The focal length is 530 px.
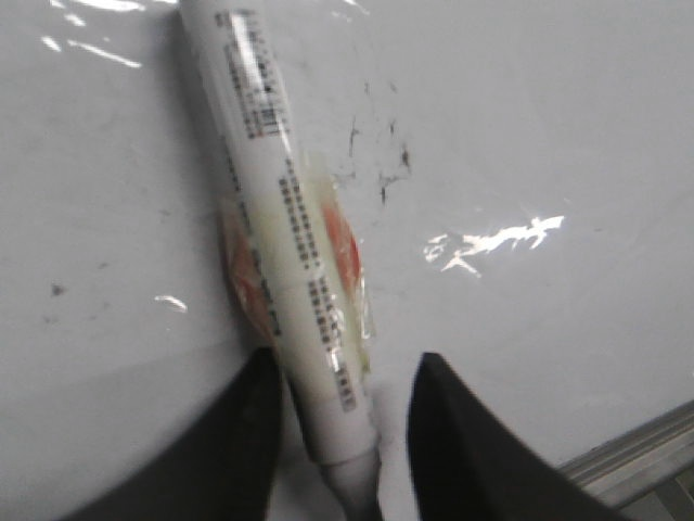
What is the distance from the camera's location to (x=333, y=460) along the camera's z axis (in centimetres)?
10.7

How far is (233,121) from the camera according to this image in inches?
4.16

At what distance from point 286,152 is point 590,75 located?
0.382 ft

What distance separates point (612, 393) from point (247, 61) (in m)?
0.153

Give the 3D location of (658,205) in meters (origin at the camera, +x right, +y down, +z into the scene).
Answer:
(0.107, -0.011, 0.186)

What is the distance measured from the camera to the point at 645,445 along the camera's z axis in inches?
7.04

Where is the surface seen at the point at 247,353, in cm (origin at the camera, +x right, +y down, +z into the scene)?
(-2.4, 2.7, 12.7)

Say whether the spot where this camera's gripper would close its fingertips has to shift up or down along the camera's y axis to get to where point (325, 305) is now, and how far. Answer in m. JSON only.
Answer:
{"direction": "up", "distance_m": 0.020}

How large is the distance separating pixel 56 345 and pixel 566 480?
98 mm

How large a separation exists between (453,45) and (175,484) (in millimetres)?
129

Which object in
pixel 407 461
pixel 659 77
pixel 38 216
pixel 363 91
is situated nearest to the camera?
pixel 407 461

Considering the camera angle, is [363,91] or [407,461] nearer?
[407,461]

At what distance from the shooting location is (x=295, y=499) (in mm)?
73

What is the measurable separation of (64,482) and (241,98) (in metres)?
0.087

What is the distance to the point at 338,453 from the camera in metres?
0.107

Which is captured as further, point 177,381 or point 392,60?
point 392,60

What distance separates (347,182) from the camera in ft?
0.452

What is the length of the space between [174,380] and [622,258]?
0.475 feet

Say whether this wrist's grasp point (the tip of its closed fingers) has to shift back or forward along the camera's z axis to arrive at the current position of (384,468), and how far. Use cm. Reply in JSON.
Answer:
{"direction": "back", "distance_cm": 1.8}

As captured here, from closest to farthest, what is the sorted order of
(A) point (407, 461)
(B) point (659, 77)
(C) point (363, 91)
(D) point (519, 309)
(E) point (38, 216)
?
(A) point (407, 461)
(E) point (38, 216)
(C) point (363, 91)
(D) point (519, 309)
(B) point (659, 77)

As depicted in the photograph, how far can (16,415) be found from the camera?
0.355 feet

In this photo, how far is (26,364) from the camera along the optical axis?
0.109 m

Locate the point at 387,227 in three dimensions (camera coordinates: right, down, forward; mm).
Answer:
(11, -3, 142)

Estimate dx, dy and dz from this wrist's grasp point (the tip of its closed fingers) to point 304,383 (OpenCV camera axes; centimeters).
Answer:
(-0.7, -0.7, -2.0)

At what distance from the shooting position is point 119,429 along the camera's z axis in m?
0.116

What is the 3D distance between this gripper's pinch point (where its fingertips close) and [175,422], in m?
0.039

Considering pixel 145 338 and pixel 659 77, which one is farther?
pixel 659 77
